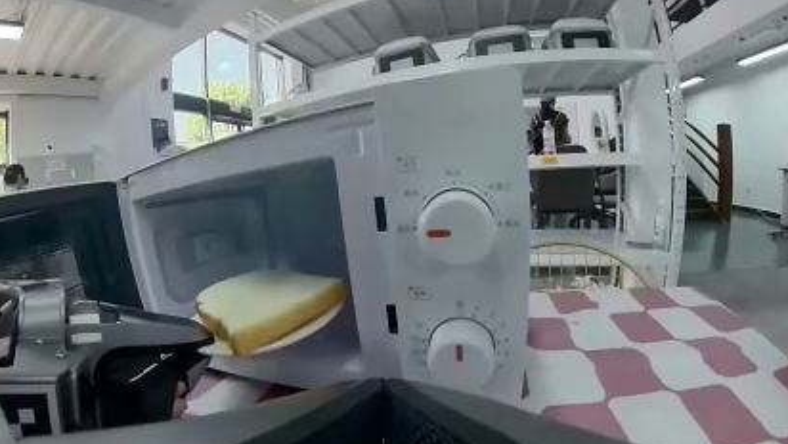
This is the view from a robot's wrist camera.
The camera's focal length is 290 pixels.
Could you tell me the width of the dial at [458, 228]?
(a) 3.6 cm
(b) 2.2 cm
(c) 10.0 cm
(d) 6.0 cm

a

Find the distance between the bread slice and the camera.
(a) 20.9 cm
(b) 14.7 cm

a

Which is the more distant of the dial at [458, 228] and the white plate?
(a) the dial
(b) the white plate

b

